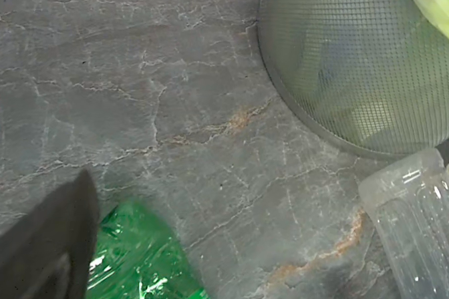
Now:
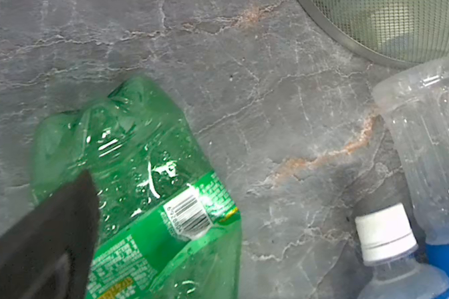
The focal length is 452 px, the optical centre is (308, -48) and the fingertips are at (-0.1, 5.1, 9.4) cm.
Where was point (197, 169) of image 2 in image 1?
[187, 287]
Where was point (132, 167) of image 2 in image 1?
[124, 292]
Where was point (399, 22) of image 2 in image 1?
[378, 118]
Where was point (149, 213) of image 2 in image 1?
out of view
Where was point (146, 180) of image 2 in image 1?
out of view
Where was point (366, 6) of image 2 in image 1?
[345, 105]
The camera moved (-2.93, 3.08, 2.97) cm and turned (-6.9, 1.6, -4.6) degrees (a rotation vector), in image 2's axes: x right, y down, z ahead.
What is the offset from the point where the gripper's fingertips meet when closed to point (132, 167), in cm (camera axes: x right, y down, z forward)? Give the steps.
Match in image 1: (124, 292)
Lens distortion: small, but non-square pixels can throw off triangulation
Estimated depth ≈ 23.2 cm
Right of the camera ≈ -9.1 cm
Down from the camera ≈ 10.3 cm
Offset = (right, down, depth) - fingertips = (-9.1, 10.3, 23.2) - (-0.1, 5.1, 9.4) = (-9.0, 5.2, 13.8) cm
Between the fingers? no
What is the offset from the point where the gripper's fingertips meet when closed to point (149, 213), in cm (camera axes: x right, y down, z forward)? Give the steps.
Match in image 1: out of view, so can't triangulate
Estimated depth ≈ 23.2 cm
Right of the camera ≈ -8.2 cm
Down from the camera ≈ 12.6 cm
Offset = (right, down, depth) - fingertips = (-8.2, 12.6, 23.2) - (-0.1, 5.1, 9.4) = (-8.1, 7.5, 13.8) cm
Between the fingers? no
